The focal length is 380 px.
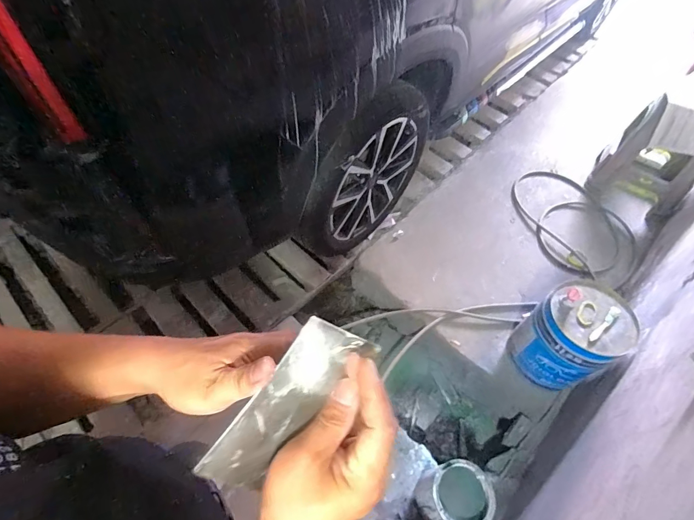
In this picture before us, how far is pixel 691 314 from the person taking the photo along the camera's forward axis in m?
1.068

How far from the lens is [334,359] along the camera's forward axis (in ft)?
0.922

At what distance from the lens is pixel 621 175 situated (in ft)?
6.783

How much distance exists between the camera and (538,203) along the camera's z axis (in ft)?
6.754

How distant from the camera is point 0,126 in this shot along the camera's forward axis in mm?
680

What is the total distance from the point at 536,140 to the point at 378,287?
1.488 meters

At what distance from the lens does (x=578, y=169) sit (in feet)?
7.592

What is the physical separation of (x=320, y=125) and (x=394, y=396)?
1.111 m

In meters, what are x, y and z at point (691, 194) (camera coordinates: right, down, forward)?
(1.733, -0.328, 1.995)

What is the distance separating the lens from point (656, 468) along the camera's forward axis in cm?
73.9

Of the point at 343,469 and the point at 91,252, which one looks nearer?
the point at 343,469

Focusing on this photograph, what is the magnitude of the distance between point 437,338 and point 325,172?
32.94 inches

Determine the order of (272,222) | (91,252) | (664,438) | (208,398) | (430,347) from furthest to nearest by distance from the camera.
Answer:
(430,347) > (272,222) > (91,252) > (664,438) > (208,398)

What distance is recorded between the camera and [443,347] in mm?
1574

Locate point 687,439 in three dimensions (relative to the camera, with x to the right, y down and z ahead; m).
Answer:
(0.621, 0.329, 0.723)

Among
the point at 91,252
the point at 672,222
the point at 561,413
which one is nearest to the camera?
the point at 91,252

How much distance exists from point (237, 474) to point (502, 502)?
4.045 feet

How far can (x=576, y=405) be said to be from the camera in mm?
1298

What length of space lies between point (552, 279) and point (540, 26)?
1.321 m

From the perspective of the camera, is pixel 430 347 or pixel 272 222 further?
pixel 430 347

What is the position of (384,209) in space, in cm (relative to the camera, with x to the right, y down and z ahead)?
(16.5, -23.0, 174.0)

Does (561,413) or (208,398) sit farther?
(561,413)

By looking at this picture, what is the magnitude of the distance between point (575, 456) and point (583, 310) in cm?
43.6
